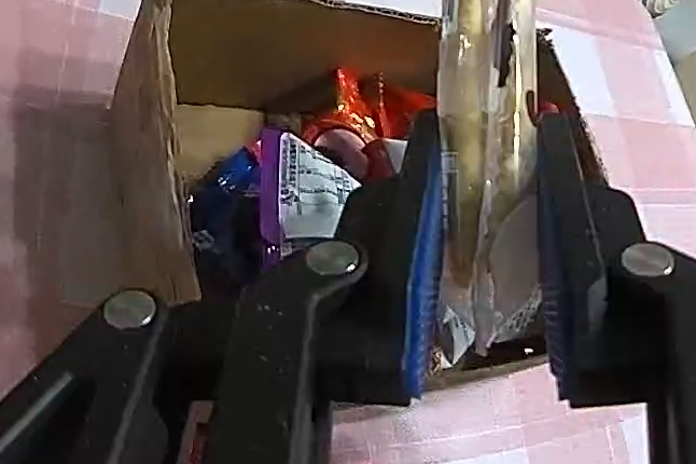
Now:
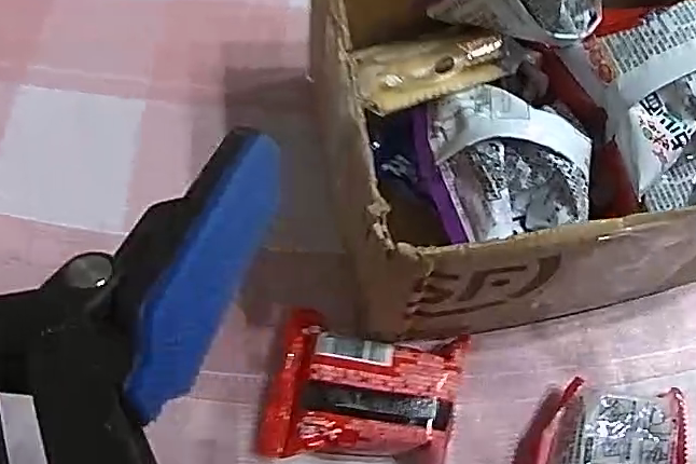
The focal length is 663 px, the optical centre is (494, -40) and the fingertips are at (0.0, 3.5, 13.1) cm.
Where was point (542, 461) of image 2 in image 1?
out of view
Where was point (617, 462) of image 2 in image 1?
out of view
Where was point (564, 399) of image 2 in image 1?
out of view
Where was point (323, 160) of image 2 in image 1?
[122, 213]
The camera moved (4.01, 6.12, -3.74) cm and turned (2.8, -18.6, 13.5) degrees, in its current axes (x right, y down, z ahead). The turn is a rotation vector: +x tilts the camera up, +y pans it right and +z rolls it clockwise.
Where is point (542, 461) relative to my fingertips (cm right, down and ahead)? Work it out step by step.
Same point in image 1: out of view, so can't triangulate
Depth by eye: about 25.0 cm
Right of the camera: about 2.3 cm
Down from the camera: about 24.0 cm
Offset = (right, down, depth) - fingertips = (2.3, 24.0, 25.0) - (0.0, 3.5, 13.1) = (2.3, 20.5, 11.9) cm
Between the fingers? no
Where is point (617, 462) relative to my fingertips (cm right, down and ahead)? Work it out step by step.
Same point in image 1: out of view, so can't triangulate
Depth by eye: about 24.0 cm
Right of the camera: about 5.8 cm
Down from the camera: about 23.4 cm
Offset = (right, down, depth) - fingertips = (5.8, 23.4, 24.0) - (0.0, 3.5, 13.1) = (5.8, 19.9, 10.9) cm
Between the fingers? no
